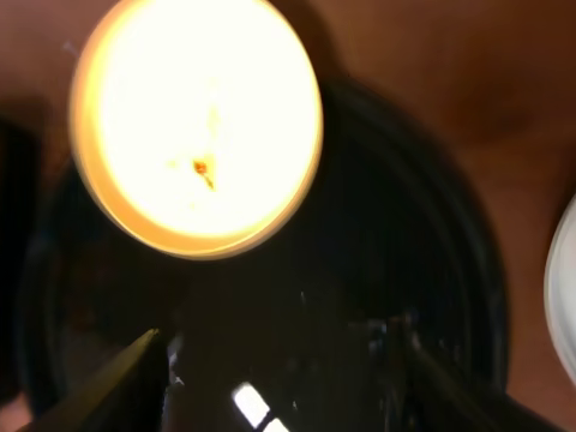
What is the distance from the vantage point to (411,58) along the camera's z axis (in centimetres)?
26.2

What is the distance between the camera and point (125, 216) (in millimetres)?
283

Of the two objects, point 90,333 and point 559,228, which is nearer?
point 559,228

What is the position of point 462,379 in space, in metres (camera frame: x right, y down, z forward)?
(0.029, 0.028, 0.067)

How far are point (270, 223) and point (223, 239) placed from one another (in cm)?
3.8

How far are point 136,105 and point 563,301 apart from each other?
0.306 m

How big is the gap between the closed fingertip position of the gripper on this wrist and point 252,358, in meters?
0.190

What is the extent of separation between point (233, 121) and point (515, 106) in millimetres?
182

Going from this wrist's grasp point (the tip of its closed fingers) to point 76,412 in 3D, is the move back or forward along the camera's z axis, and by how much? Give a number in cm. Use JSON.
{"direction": "back", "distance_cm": 3.7}

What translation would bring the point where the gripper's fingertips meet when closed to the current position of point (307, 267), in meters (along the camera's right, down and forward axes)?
(0.018, 0.000, 0.173)

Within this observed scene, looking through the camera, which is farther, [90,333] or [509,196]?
[90,333]

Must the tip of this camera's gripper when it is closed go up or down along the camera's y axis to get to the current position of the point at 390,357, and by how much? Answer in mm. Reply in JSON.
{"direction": "down", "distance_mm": 55}

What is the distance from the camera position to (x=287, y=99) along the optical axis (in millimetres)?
267

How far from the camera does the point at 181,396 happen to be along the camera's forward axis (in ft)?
0.930

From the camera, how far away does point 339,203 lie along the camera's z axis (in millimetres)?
265

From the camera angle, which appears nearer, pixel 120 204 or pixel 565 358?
pixel 565 358

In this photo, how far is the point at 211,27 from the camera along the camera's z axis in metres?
0.275

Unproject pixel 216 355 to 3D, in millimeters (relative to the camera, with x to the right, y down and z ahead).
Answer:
(-52, 101, 279)

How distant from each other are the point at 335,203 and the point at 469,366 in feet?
0.421

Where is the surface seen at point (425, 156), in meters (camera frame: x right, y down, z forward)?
(0.088, -0.038, 0.254)

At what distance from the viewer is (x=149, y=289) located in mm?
296

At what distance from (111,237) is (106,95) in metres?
0.110

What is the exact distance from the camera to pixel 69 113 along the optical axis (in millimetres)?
329

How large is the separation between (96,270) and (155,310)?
0.206ft

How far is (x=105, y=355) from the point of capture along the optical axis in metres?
0.302
